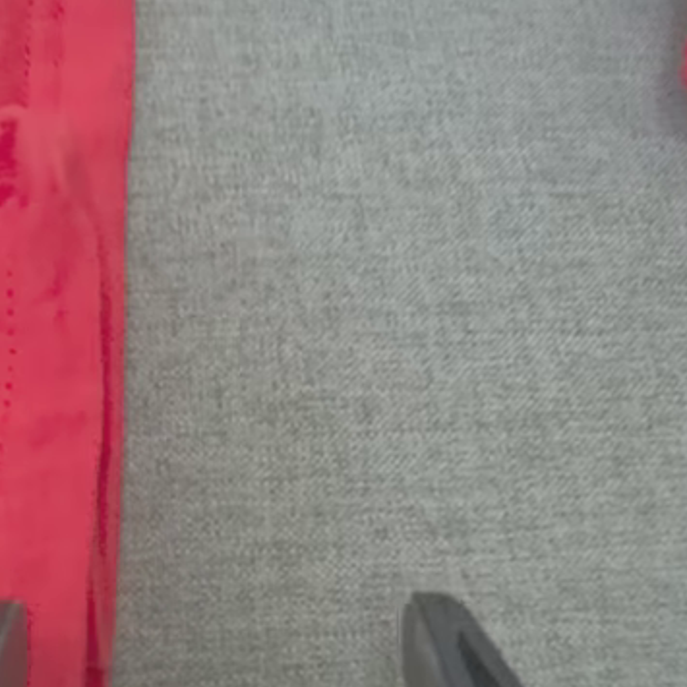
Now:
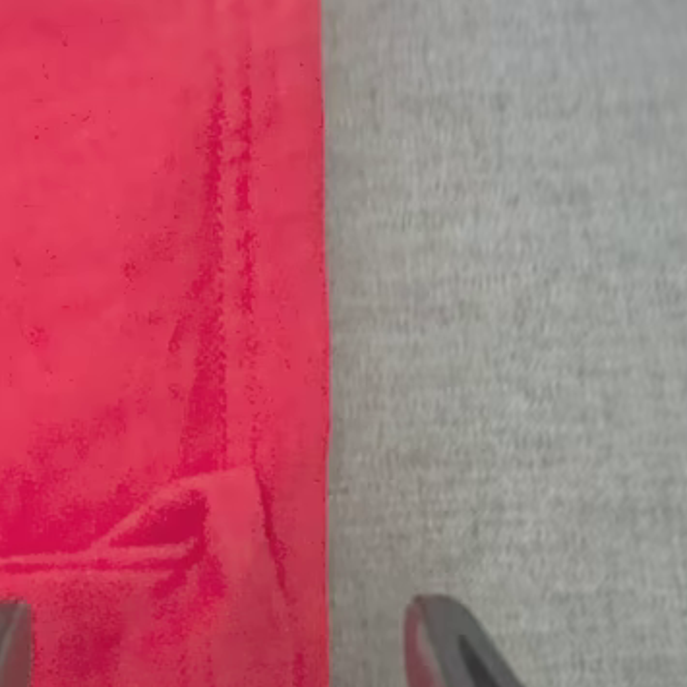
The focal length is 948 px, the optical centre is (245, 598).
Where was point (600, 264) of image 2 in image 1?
[485, 607]
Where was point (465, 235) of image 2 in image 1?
[328, 568]
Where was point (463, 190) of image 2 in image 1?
[326, 512]
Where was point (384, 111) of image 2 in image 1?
[234, 411]
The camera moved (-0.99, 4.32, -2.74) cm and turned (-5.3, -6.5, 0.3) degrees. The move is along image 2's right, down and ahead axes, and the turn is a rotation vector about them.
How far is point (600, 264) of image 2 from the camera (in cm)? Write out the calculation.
Match in image 1: (485, 607)
Lens distortion: small
Corrected for the turn = (485, 607) rotated by (5.3, 6.5, -0.3) degrees = (604, 516)
Disparity in y = 516 - 264 = 252 px
Pixels from centre = 516 - 598 = -82 px
Depth = (focal length * move down - pixels from centre * move ahead) / disparity = (948 * 4.32 - (-82) * (-2.74)) / 252 = (4095.36 - 224.68) / 252 = 3870.68 / 252 = 15.4 cm
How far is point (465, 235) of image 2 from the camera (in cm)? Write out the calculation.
Match in image 1: (328, 568)
Lens distortion: small
Corrected for the turn = (328, 568) rotated by (5.3, 6.5, -0.3) degrees = (439, 478)
Disparity in y = 478 - 235 = 243 px
Pixels from centre = 478 - 598 = -120 px
Depth = (focal length * move down - pixels from centre * move ahead) / disparity = (948 * 4.32 - (-120) * (-2.74)) / 243 = (4095.36 - 328.8) / 243 = 3766.56 / 243 = 15.5 cm
